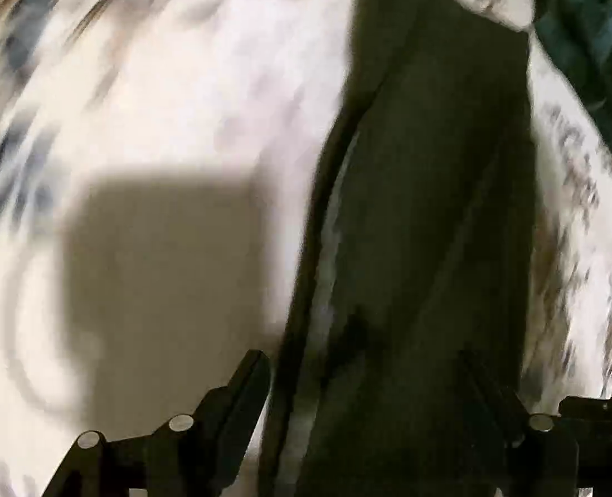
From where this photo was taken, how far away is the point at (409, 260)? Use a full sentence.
The point at (409, 260) lies at roughly 8.4 in from the camera.

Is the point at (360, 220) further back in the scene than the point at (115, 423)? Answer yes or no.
Yes.

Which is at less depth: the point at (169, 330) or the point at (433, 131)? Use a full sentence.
Of the point at (433, 131) and the point at (169, 330), the one nearer the lens is the point at (169, 330).

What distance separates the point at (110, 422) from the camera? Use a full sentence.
The range from the camera to the point at (110, 422) is 5.3 in.

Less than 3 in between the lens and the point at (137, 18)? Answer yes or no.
No.

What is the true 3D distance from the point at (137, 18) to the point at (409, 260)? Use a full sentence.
The 3D distance between the point at (137, 18) and the point at (409, 260) comes to 9.4 in.

